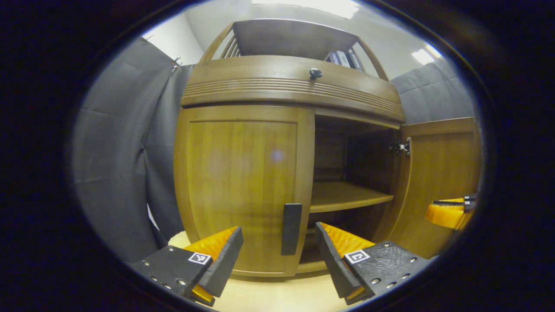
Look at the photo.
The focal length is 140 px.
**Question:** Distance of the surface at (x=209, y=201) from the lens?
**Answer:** 23.4 centimeters

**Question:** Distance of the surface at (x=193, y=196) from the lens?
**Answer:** 22.9 centimeters

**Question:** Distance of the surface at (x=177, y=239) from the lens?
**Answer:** 34.6 centimeters

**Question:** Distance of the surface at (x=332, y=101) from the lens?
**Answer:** 25.2 centimeters

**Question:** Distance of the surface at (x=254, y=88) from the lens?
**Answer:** 23.8 centimeters

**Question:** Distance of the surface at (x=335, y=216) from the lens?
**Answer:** 67.7 centimeters

